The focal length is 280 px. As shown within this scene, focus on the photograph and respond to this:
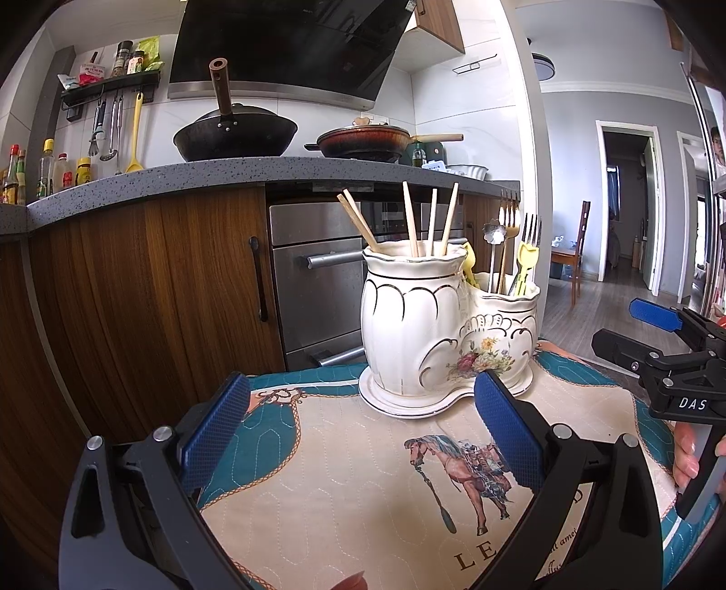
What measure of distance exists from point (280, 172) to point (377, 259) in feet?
1.049

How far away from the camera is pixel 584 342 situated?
4.098ft

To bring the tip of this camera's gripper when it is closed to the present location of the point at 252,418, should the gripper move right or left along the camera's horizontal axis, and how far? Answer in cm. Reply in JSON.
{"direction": "left", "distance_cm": 10.0}

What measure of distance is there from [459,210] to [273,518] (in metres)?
0.836

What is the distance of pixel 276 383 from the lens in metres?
0.290

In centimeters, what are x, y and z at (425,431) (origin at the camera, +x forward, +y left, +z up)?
(21.9, -5.7, -11.6)

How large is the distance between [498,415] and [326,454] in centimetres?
16.2

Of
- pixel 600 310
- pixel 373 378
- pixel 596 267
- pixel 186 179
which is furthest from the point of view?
pixel 596 267

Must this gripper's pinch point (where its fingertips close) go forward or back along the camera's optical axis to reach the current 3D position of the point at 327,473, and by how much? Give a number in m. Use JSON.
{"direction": "forward", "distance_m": 0.050}

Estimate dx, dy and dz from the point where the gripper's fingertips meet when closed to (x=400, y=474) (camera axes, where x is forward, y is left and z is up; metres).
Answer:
(0.047, -0.031, -0.097)

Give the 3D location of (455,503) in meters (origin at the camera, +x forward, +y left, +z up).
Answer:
(0.145, -0.066, -0.141)

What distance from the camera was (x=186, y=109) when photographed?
68.4 cm

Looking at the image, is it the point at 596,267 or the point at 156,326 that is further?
the point at 596,267

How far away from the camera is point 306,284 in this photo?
0.528 meters

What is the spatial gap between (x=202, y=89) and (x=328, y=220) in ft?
2.515

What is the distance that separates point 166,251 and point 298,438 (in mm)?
348

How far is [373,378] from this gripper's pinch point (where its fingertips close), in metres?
0.143

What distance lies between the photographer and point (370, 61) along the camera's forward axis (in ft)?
2.838

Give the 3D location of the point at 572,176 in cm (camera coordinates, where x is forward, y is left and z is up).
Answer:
(242.9, -260.7, 148.6)

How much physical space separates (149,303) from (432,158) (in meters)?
1.195

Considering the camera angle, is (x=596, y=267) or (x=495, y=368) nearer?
(x=495, y=368)

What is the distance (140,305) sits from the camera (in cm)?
34.6

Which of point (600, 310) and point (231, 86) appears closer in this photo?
point (231, 86)

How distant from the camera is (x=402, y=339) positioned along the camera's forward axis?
198mm

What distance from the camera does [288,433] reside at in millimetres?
218

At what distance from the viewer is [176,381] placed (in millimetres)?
404

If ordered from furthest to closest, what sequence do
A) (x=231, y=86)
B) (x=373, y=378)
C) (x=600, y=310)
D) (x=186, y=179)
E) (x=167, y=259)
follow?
(x=600, y=310), (x=231, y=86), (x=167, y=259), (x=186, y=179), (x=373, y=378)
